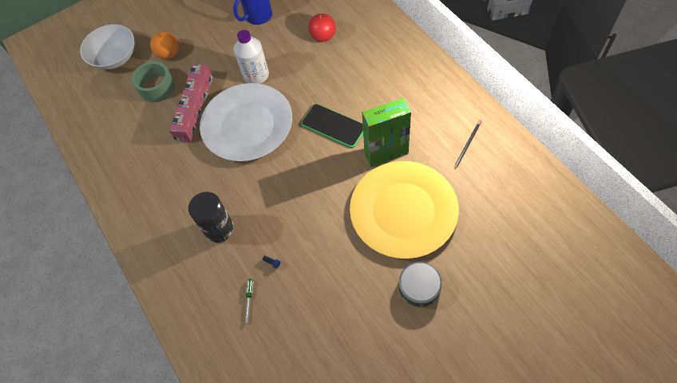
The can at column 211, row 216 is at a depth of 1.13 metres.
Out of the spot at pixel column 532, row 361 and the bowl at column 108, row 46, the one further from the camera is the bowl at column 108, row 46.
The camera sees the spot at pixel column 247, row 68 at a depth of 1.37 metres.
